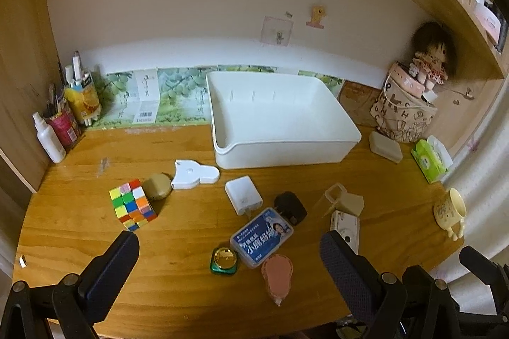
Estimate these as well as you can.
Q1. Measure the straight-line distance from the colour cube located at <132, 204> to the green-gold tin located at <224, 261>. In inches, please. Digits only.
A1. 6.1

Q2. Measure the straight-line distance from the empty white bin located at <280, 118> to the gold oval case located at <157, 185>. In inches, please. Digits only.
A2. 13.5

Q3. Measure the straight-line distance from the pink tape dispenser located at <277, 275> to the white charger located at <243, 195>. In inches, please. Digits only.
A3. 5.6

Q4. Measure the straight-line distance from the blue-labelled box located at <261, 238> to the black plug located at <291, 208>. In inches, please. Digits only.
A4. 3.2

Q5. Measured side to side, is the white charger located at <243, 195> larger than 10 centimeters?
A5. No

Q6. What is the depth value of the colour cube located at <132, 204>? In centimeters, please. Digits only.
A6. 29.9

